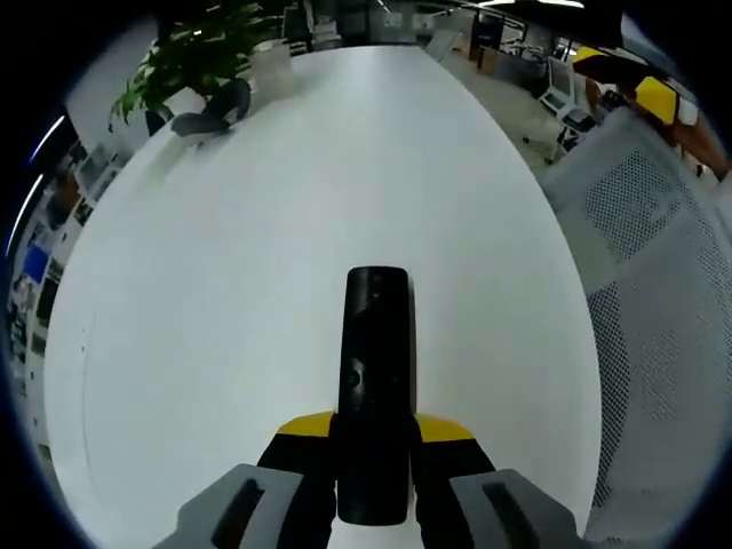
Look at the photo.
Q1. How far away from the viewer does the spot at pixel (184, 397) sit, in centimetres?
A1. Somewhere near 12.4 centimetres.

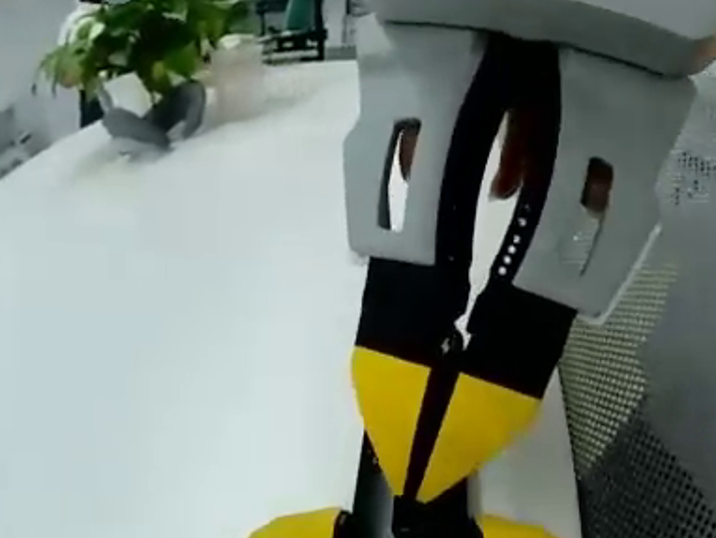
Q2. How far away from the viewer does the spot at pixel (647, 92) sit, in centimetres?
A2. Somewhere near 6.8 centimetres.

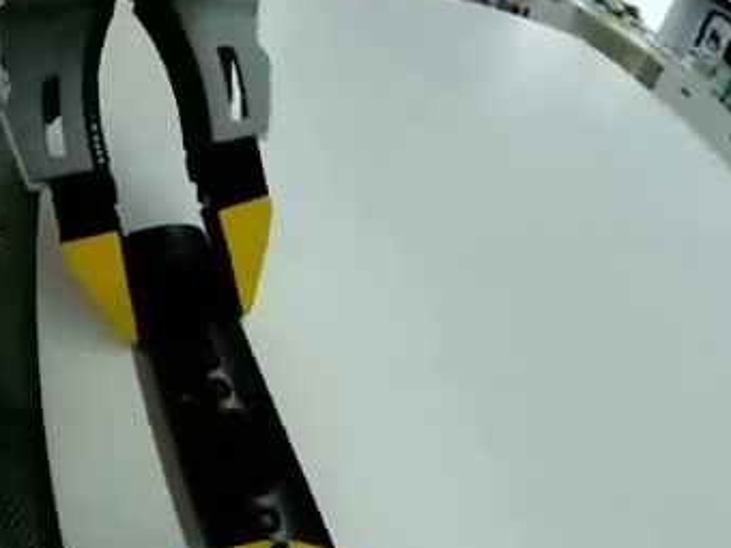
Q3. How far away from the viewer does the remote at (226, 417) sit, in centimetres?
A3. Somewhere near 14.2 centimetres.

